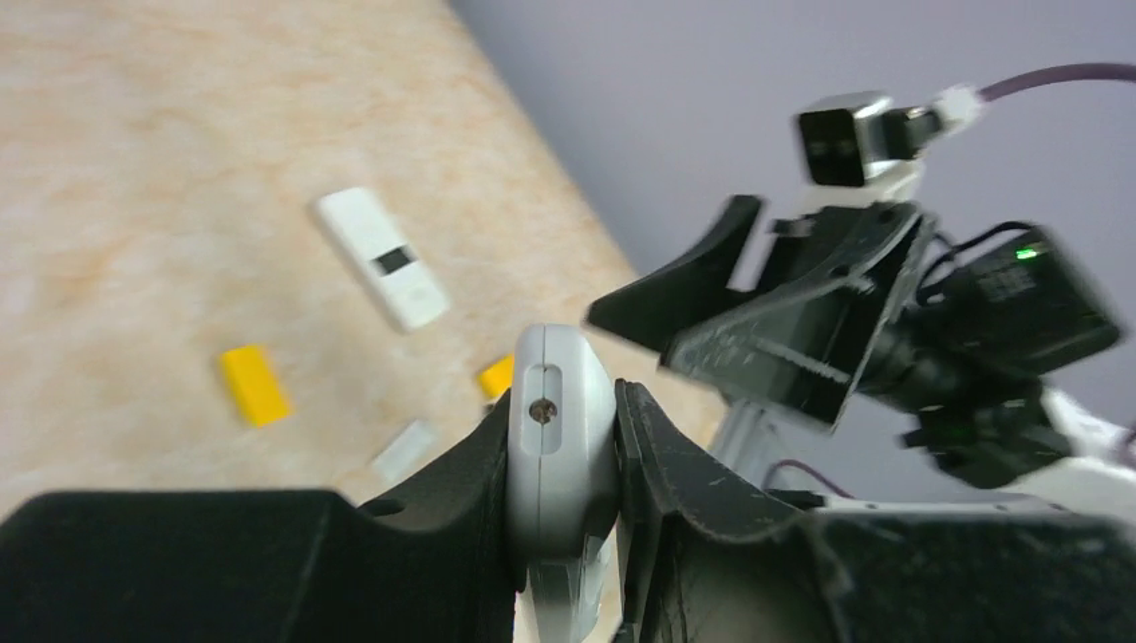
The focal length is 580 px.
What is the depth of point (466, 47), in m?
0.740
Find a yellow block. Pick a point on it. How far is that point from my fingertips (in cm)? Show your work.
Where the fingertips would meet: at (577, 397), depth ≈ 14.9 cm
Yellow block: at (253, 387), depth ≈ 37.4 cm
Ahead = object depth − fingertip depth = 37.4 − 14.9 = 22.5 cm
Right of the fingertips ≈ -21.1 cm
Down from the fingertips ≈ 2.4 cm
Total distance = √(ahead² + right² + down²) = √(22.5² + (-21.1)² + 2.4²) = 30.9 cm
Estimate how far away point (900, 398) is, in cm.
31.2
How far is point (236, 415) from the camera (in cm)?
37.3
